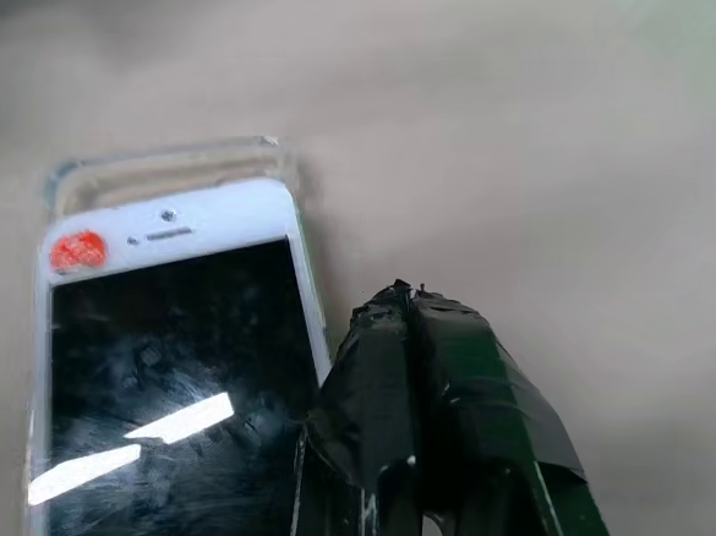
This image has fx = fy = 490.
How far into the scene is point x=622, y=427, counting from the camera? Use a full sentence. Point x=622, y=427 sits 101 millimeters from the camera.
How far does the camera sit from point x=222, y=124? Use a full sentence. The camera is separated from point x=222, y=124 by 138 millimeters.
Give the 3D distance separating point x=300, y=202 and point x=151, y=424. Use a full sentence. A string stretched from point x=300, y=202 to point x=151, y=424 would measure 64 millimeters.
Compute the depth of point x=300, y=202 in camera coordinates. Use a full sentence. Point x=300, y=202 is at a depth of 128 millimeters.
How far is point x=75, y=211 from where the picture was taken? Use a full sentence. The z-distance from the camera to point x=75, y=211 is 124 millimeters.
Estimate depth: point x=239, y=215. Use a full sentence. From where the picture was taken, point x=239, y=215 is about 119 millimeters away.
Estimate the distance between the camera and point x=146, y=256. Use a full sentence. By my estimate, point x=146, y=256 is 113 millimeters from the camera.
